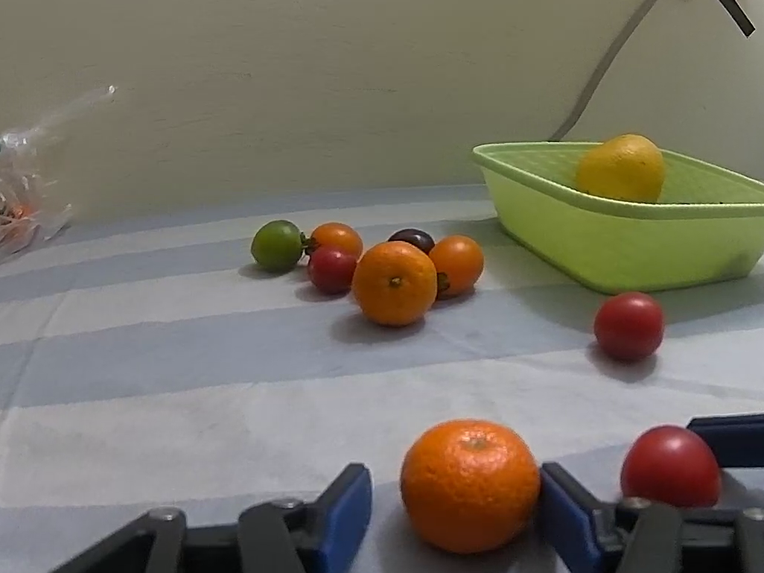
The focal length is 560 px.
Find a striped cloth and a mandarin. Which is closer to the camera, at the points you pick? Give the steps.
Striped cloth: pixel (111, 375), depth ≈ 21.1 cm
Mandarin: pixel (470, 484), depth ≈ 13.5 cm
Comparison: 13.5 < 21.1
Answer: mandarin
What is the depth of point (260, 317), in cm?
25.8
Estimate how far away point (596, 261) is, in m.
0.27
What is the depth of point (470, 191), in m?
0.49
